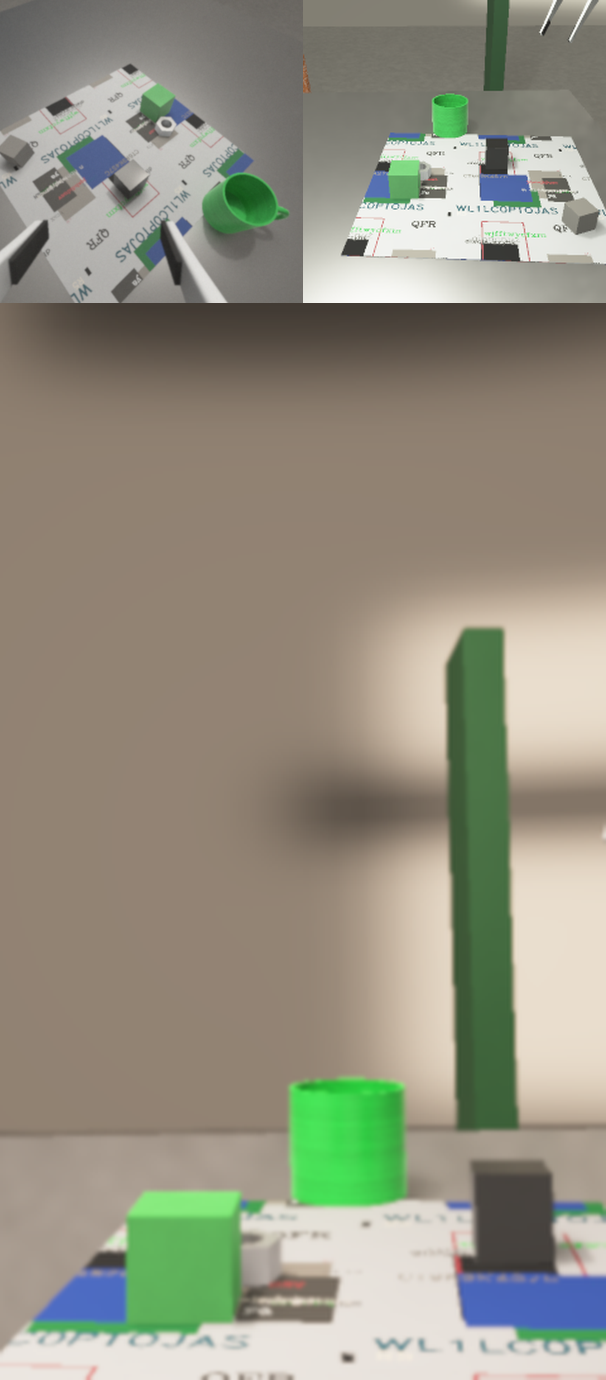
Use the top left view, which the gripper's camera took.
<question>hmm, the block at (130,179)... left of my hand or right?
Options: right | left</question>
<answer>right</answer>
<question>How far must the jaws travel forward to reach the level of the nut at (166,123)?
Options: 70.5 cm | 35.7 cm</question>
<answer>35.7 cm</answer>
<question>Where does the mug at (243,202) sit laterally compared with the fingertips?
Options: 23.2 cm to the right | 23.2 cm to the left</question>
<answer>23.2 cm to the right</answer>
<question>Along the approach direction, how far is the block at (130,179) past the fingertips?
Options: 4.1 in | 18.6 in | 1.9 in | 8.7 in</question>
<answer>8.7 in</answer>
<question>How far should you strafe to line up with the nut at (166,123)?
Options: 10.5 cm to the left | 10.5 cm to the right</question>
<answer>10.5 cm to the right</answer>
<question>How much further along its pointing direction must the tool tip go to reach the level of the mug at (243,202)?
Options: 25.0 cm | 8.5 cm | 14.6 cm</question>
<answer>25.0 cm</answer>
